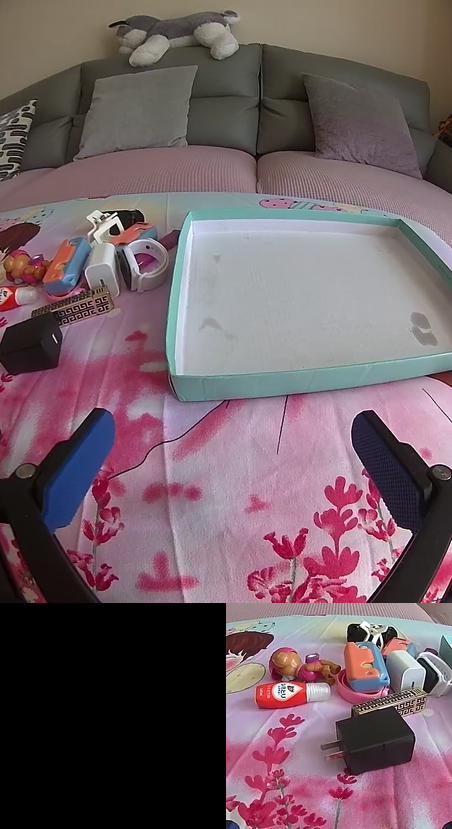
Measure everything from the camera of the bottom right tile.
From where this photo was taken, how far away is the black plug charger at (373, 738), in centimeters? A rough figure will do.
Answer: approximately 17cm
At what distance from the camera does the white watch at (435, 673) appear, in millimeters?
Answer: approximately 238mm
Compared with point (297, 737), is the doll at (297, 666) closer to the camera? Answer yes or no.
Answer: no
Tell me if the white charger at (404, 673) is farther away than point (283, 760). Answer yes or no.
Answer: yes
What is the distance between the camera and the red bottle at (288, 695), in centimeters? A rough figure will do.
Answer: approximately 23cm
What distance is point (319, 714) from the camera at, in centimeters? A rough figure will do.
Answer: approximately 22cm
